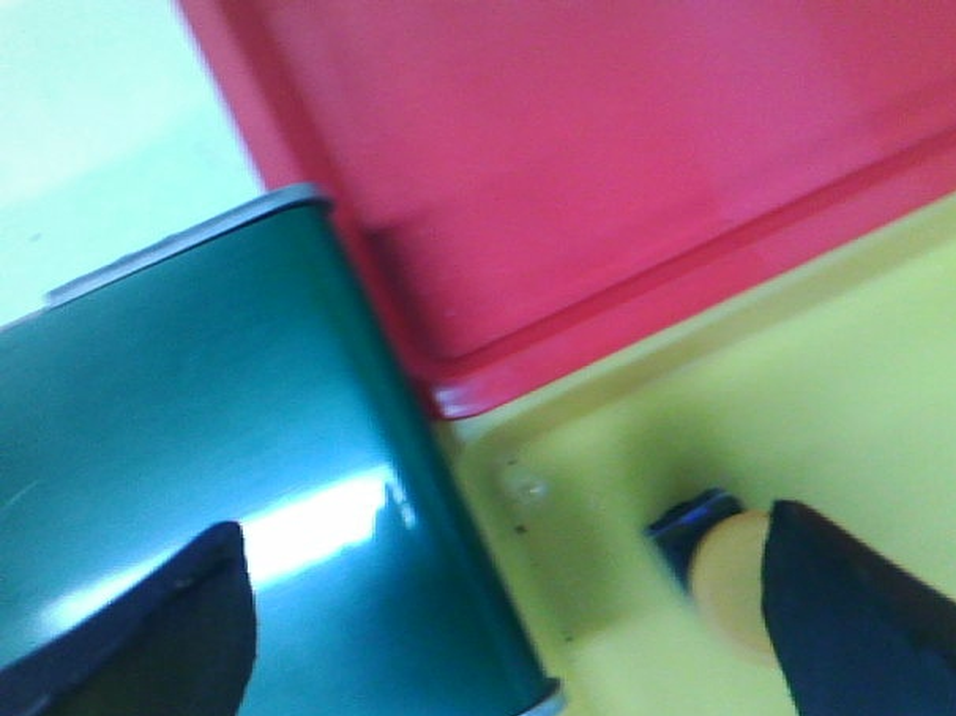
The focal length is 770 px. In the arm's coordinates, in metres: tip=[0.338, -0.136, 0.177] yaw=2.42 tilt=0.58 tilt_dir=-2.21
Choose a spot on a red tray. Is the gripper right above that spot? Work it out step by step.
Red tray: at (631, 175)
Spot straight below the gripper: (535, 549)
Gap right in the picture ≈ 0.039 m
Gap up in the picture ≈ 0.129 m
Picture right, in the arm's axes = (cos(yaw), sin(yaw)) = (cos(2.42), sin(2.42)) = (-0.751, 0.661)
Picture up, in the arm's axes = (-sin(yaw), cos(yaw)) = (-0.661, -0.751)
Move = gap right · picture right + gap up · picture up = 0.039 · (-0.751, 0.661) + 0.129 · (-0.661, -0.751) = (-0.115, -0.071) m
Goal = tip + move = (0.338, -0.136) + (-0.115, -0.071) = (0.223, -0.207) m
Distance to move = √((-0.115)² + (-0.071)²) = 0.135 m
Lined up (within 0.02 m)? 0.135 ≥ 0.02, so no
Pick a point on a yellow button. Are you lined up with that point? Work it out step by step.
Yellow button: at (729, 573)
Spot straight below the gripper: (535, 549)
Gap right in the picture ≈ 0.056 m
Gap up in the picture ≈ -0.007 m
Picture right, in the arm's axes = (cos(yaw), sin(yaw)) = (cos(2.42), sin(2.42)) = (-0.751, 0.661)
Picture up, in the arm's axes = (-sin(yaw), cos(yaw)) = (-0.661, -0.751)
Move = gap right · picture right + gap up · picture up = 0.056 · (-0.751, 0.661) + (-0.007) · (-0.661, -0.751) = (-0.037, 0.042) m
Goal = tip + move = (0.338, -0.136) + (-0.037, 0.042) = (0.301, -0.094) m
Distance to move = √((-0.037)² + 0.042²) = 0.056 m
Lined up (within 0.02 m)? 0.056 ≥ 0.02, so no
